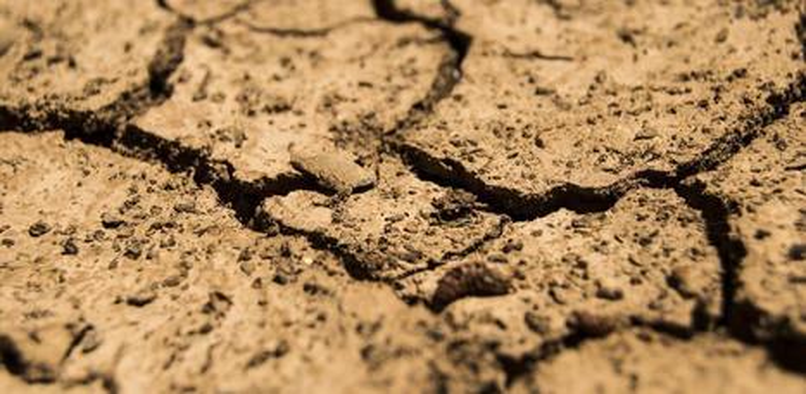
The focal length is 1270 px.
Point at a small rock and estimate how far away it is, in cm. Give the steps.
Position in the image: (333, 170)
Endpoints: (292, 158), (373, 184)
Apparent size = sqrt((373 - 292)^2 + (184 - 158)^2) = 85 px
Real size: about 2.3 cm
Depth = focal length * real size / apparent size = 1270 * 2.3 / 85 = 34.4 cm
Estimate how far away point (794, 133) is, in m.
0.335
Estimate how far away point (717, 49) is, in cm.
37.1
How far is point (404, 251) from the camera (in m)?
0.316
